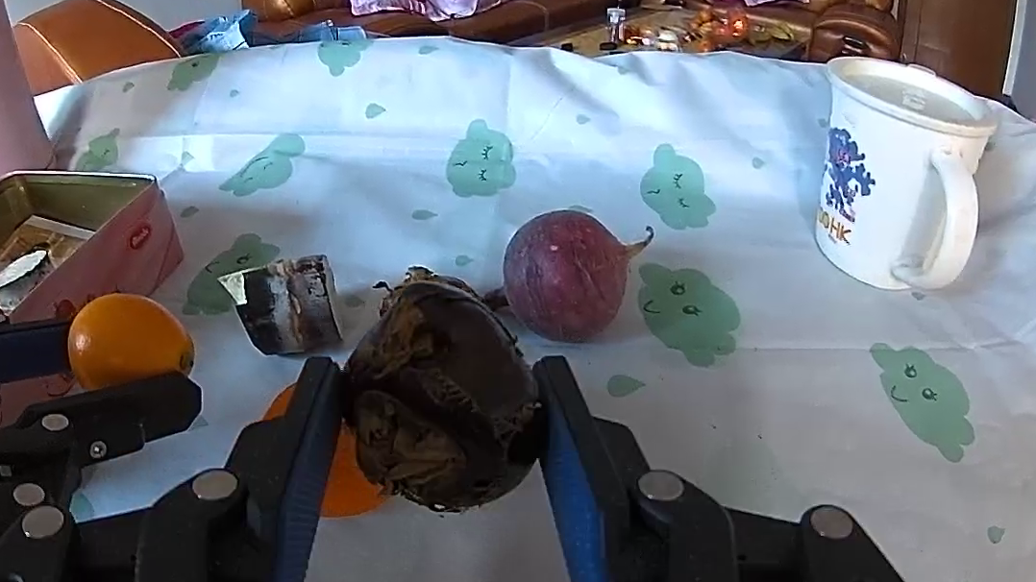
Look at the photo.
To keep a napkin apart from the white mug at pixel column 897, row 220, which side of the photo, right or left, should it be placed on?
left
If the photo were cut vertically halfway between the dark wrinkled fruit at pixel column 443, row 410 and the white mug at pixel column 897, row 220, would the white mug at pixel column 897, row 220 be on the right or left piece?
right
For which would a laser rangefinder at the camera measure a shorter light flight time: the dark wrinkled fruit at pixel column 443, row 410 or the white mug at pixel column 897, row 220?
the dark wrinkled fruit
